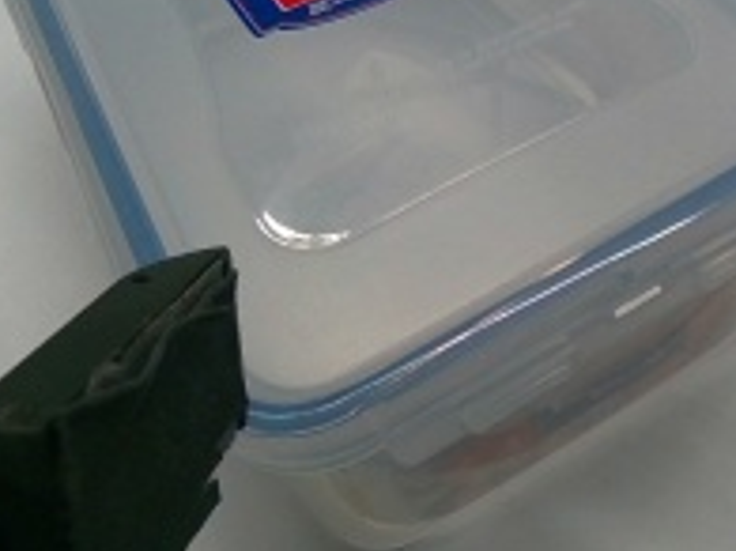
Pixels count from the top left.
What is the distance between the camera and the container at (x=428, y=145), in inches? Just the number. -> 5.6
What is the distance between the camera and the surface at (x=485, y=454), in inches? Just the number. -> 6.2
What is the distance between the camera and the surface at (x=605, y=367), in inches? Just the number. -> 6.1
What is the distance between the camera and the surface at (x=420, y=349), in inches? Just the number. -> 4.7
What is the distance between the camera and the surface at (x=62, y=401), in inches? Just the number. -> 2.7
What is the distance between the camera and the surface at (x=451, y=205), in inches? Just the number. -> 5.3
